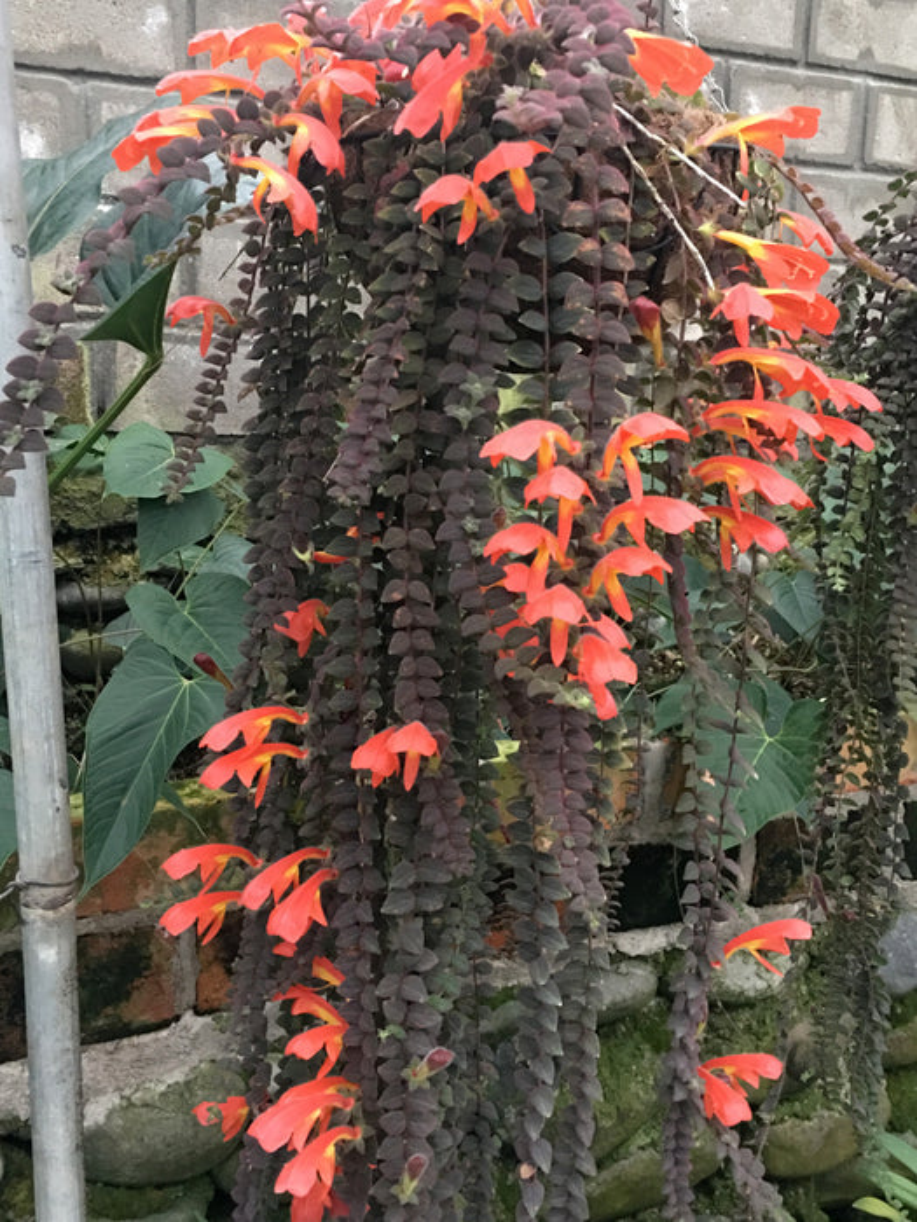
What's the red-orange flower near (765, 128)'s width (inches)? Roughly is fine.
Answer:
1 inch.
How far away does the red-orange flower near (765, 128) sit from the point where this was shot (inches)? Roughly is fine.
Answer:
40 inches.
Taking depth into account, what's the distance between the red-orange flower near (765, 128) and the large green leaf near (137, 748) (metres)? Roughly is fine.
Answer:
0.65 metres.
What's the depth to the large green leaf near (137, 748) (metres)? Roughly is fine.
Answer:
1.25 metres.
